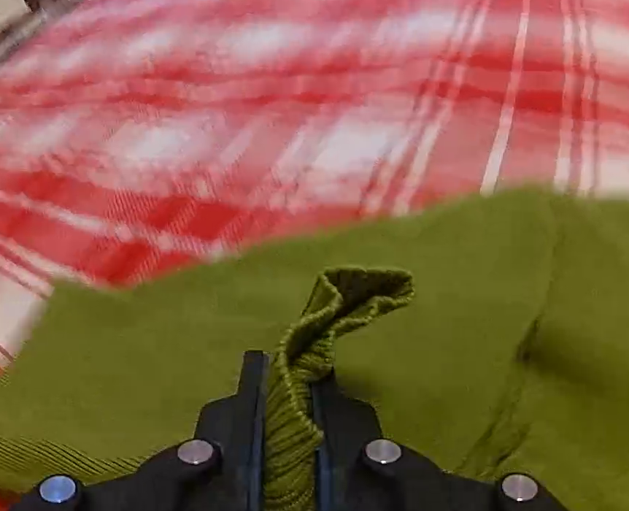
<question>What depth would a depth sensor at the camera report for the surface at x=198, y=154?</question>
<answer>0.327 m.</answer>
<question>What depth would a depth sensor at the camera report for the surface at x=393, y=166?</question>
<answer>0.260 m.</answer>
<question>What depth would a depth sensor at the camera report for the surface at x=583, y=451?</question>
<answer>0.126 m.</answer>
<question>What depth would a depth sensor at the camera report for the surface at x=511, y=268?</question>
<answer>0.187 m.</answer>
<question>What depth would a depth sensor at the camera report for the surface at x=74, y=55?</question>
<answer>0.578 m.</answer>
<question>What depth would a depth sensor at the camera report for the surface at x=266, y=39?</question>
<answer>0.427 m.</answer>
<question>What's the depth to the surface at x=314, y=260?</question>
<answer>0.214 m.</answer>
